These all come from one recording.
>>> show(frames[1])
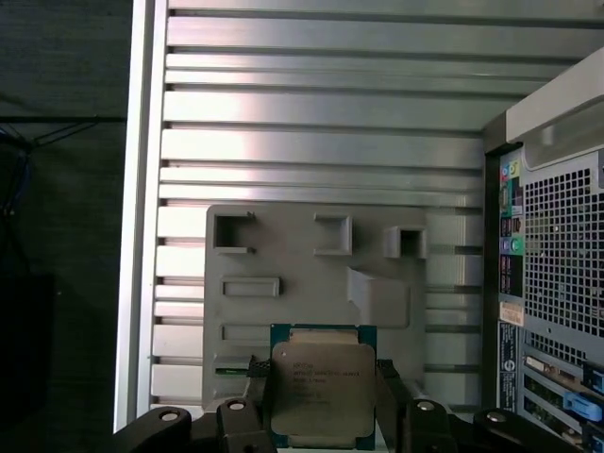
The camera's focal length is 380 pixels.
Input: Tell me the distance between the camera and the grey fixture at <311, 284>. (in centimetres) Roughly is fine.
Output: The camera is 37 centimeters from the grey fixture at <311, 284>.
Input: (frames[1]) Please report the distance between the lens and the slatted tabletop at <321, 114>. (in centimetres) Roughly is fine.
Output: 38 centimeters or so.
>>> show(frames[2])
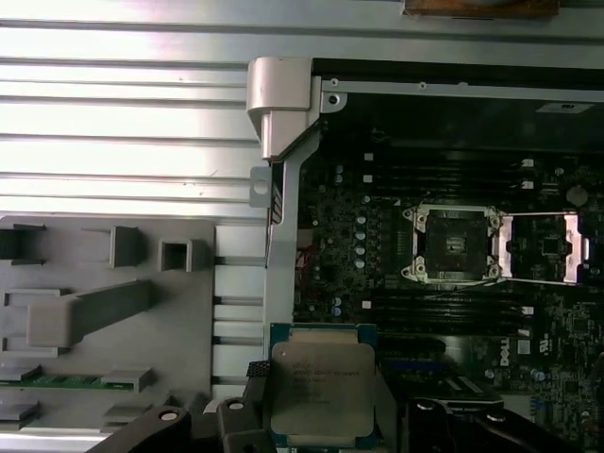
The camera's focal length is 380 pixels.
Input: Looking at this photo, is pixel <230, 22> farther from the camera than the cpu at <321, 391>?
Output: Yes.
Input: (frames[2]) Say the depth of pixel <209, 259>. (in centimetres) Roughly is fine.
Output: It's 37 centimeters away.
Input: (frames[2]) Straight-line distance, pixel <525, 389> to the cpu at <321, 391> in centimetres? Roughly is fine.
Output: Around 30 centimeters.
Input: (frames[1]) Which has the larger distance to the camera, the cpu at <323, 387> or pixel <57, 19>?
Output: Pixel <57, 19> is further.
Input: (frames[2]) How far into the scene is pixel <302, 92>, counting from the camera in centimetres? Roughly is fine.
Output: It's about 21 centimeters away.
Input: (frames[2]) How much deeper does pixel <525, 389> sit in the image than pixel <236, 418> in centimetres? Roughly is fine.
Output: Around 25 centimeters deeper.
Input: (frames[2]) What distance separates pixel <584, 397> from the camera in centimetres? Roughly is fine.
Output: The camera is 35 centimeters from pixel <584, 397>.
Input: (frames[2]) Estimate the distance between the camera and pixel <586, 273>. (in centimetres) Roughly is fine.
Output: Around 35 centimeters.
